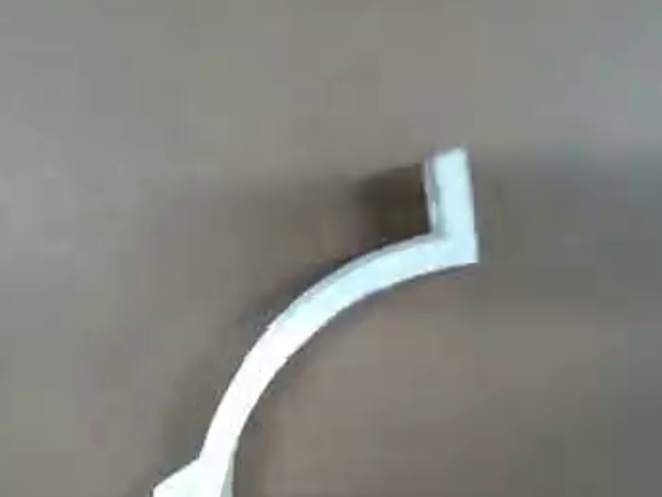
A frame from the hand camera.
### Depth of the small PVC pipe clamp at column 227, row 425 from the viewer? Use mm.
Its depth is about 148 millimetres.

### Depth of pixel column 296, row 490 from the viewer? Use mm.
Its depth is about 167 millimetres.

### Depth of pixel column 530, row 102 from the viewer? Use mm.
Its depth is about 165 millimetres.

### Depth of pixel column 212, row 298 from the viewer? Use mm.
Its depth is about 164 millimetres.

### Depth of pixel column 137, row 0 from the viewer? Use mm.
Its depth is about 160 millimetres.

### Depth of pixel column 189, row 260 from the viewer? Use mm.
Its depth is about 163 millimetres.

